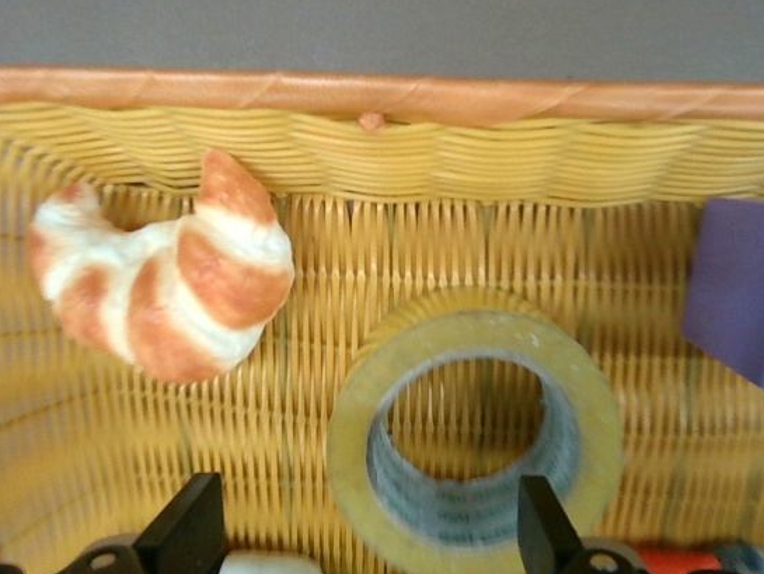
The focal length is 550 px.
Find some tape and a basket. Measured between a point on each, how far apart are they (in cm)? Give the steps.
Tape: pixel (447, 531), depth: about 22.6 cm
Basket: pixel (407, 199), depth: about 23.4 cm
Offset across the image: about 14.0 cm
Depth offset = 23.4 - 22.6 = 0.8 cm
Total distance = sqrt(offset across the image^2 + depth offset^2) = sqrt(14.0^2 + 0.8^2) = 14.0 cm
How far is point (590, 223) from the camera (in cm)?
23.6
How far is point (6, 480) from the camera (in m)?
0.219
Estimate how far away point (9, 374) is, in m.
0.218
